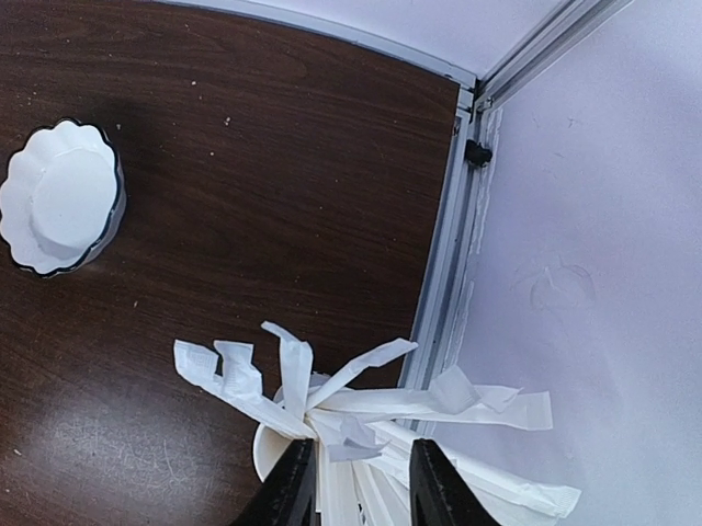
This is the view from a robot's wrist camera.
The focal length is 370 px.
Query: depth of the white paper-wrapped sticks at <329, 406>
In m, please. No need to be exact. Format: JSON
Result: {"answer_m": 0.14}
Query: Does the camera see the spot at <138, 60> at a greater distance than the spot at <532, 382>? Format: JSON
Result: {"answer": true}
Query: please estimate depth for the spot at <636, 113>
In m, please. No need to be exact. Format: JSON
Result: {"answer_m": 0.20}
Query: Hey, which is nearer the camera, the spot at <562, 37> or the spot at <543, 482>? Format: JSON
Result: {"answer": "spot at <543, 482>"}
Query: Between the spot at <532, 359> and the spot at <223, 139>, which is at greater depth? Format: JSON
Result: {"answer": "spot at <223, 139>"}
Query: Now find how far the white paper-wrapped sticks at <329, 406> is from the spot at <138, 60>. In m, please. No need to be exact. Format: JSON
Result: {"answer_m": 0.38}
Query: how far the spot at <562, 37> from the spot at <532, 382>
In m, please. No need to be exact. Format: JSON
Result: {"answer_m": 0.31}
